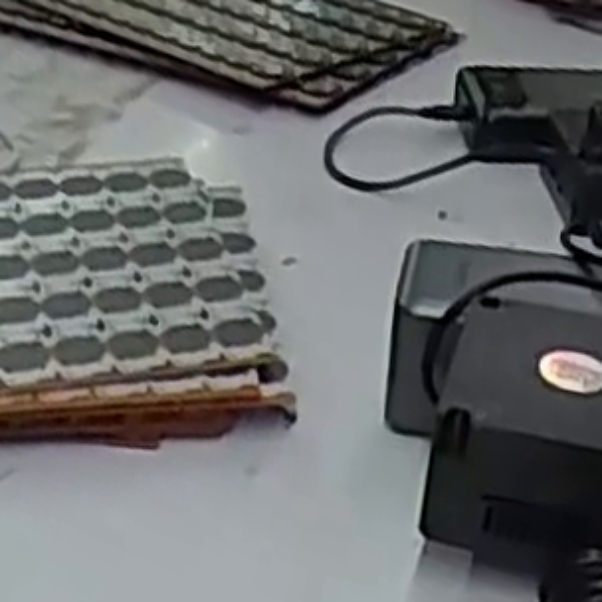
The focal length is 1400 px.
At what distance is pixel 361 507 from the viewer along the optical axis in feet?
1.469

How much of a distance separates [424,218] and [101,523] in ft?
0.797

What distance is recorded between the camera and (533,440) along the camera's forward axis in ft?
1.230

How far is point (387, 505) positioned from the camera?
44.7cm

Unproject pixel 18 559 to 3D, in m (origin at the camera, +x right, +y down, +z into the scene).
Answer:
(-0.083, 0.076, 0.418)

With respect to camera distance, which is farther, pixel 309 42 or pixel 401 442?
pixel 309 42

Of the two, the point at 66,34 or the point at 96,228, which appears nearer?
the point at 96,228

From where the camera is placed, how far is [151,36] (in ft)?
2.570

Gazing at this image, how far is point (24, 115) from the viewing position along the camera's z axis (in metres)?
0.698

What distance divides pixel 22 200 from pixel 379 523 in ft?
0.704

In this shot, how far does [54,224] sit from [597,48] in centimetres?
41.0

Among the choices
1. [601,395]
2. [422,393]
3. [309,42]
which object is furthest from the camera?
[309,42]

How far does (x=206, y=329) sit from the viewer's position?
0.487 meters

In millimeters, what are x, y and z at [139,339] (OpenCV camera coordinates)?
(-55, 13, 479)

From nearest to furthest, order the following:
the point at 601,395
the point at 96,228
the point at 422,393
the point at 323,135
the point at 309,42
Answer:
the point at 601,395
the point at 422,393
the point at 96,228
the point at 323,135
the point at 309,42

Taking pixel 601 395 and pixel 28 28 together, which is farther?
pixel 28 28

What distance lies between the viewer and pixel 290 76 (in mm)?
731

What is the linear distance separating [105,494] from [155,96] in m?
0.326

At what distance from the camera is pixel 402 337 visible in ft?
1.505

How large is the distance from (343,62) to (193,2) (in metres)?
0.124

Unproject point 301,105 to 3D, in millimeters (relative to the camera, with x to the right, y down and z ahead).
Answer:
(1, -99, 716)

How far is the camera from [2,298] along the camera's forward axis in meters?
0.501

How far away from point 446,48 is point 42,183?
1.003ft
